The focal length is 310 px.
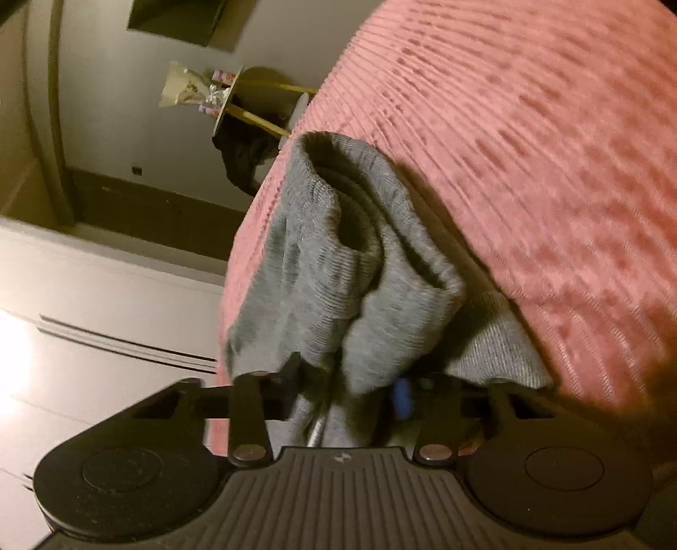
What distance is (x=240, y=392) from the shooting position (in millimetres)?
84

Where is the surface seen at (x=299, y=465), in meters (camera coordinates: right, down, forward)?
(-0.008, 0.035, 0.055)

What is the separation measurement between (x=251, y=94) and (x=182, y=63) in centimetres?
51.1

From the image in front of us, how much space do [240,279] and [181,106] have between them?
69.34 inches

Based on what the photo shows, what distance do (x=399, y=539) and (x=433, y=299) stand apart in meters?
0.08

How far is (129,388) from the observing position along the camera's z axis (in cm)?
110.3

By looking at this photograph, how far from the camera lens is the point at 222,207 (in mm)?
2504

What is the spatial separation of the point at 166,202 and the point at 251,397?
9.403ft

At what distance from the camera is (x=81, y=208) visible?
7.529 ft

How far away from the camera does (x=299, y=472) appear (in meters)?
0.05

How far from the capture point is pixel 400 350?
109 mm

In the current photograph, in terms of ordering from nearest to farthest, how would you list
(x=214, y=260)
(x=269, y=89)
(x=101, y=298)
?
(x=101, y=298) → (x=269, y=89) → (x=214, y=260)

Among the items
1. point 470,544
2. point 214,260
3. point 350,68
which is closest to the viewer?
point 470,544

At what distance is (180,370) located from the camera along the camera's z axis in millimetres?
1286

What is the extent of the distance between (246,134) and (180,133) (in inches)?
23.60

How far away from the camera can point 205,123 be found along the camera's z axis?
1790mm

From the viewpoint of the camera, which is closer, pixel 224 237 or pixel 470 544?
pixel 470 544

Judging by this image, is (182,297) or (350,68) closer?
(350,68)

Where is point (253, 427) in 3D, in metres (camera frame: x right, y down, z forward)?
(-0.021, 0.033, 0.067)

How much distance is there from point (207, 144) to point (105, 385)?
171.6cm

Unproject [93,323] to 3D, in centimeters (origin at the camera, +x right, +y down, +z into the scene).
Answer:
(-116.1, 16.5, 112.8)

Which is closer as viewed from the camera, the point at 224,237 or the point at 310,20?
the point at 310,20

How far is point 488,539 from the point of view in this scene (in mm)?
34
